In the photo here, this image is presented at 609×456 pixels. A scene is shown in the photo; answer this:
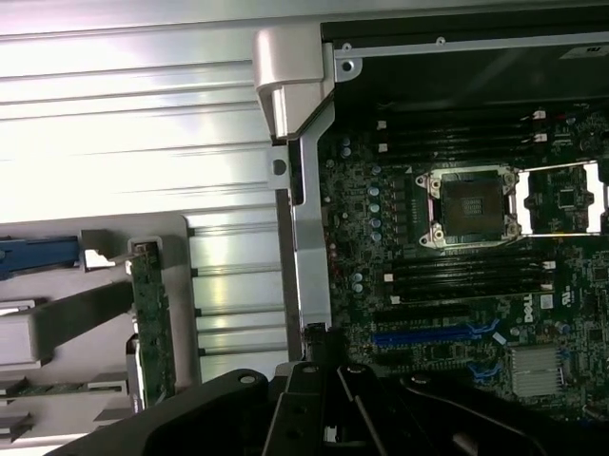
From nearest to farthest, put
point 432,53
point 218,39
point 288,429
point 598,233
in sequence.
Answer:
1. point 288,429
2. point 432,53
3. point 598,233
4. point 218,39

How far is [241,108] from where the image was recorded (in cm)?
35.9

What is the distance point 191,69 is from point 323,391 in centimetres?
34.8

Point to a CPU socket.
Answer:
(473,204)

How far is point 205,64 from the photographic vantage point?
0.357 meters

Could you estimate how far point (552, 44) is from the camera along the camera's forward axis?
19.9cm

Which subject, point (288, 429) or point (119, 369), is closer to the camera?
point (288, 429)

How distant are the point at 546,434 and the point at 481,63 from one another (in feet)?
0.727

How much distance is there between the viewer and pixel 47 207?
36.5cm

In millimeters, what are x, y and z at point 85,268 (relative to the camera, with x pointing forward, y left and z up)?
(321, 188, -31)

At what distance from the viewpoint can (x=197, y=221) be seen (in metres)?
0.365

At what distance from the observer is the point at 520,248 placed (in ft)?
1.143

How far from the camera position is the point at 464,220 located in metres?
0.347

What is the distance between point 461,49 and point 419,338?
0.813 ft

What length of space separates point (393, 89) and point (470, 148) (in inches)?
4.35

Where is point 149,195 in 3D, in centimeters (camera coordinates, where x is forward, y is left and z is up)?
(36.4, 15.0, 3.7)

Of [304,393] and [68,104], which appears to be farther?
[68,104]

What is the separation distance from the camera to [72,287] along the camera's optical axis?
1.183 feet
